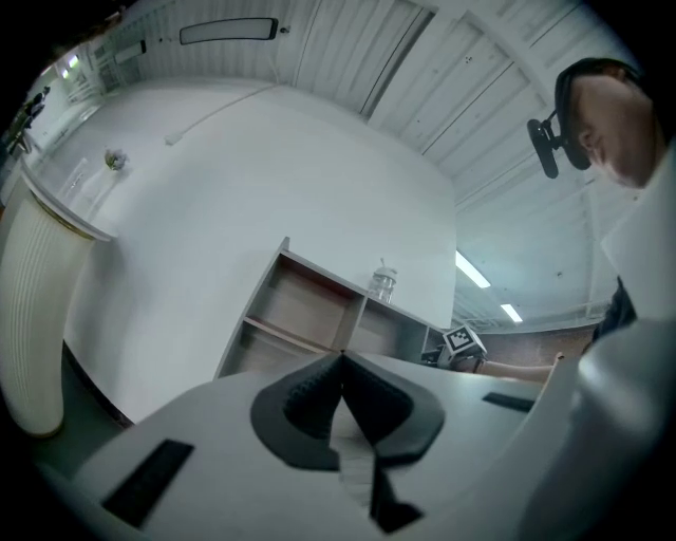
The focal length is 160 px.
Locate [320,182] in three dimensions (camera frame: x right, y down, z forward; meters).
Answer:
(-0.087, -0.445, 0.726)

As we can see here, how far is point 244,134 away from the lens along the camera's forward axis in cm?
65.8

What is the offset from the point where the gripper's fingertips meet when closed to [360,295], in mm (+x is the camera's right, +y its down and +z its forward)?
(66, 24, 405)

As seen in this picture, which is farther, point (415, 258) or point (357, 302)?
point (415, 258)

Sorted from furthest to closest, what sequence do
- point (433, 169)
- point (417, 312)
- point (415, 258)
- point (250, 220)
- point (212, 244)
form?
1. point (433, 169)
2. point (415, 258)
3. point (417, 312)
4. point (250, 220)
5. point (212, 244)

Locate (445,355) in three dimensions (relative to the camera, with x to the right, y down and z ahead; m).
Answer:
(0.245, 0.192, 0.299)

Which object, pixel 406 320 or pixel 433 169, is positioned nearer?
pixel 406 320

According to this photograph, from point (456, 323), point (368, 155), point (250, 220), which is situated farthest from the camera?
point (456, 323)

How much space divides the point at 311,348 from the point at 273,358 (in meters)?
0.175

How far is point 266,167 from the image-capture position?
2.129 feet

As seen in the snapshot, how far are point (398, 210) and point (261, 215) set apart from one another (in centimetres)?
73.0

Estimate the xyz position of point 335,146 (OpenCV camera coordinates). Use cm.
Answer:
(-1.7, -78.8, 84.6)

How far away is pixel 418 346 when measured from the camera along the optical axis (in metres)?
0.553

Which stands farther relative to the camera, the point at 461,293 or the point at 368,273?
the point at 461,293

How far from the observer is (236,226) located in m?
0.541

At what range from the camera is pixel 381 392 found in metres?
0.068

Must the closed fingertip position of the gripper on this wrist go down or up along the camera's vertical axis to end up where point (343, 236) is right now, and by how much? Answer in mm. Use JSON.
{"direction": "up", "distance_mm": 211}

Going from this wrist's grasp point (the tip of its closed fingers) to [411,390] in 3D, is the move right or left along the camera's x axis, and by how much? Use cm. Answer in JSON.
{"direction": "right", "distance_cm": 2.4}

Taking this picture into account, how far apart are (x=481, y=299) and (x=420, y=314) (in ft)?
11.996

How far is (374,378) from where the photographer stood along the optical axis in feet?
0.243

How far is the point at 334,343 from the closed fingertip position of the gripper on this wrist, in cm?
47.0

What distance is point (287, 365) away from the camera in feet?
0.284

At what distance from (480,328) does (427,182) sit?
4843 millimetres

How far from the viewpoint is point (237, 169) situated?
596mm

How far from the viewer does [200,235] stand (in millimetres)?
484

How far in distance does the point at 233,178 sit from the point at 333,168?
506 mm

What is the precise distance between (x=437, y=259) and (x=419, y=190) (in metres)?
0.537
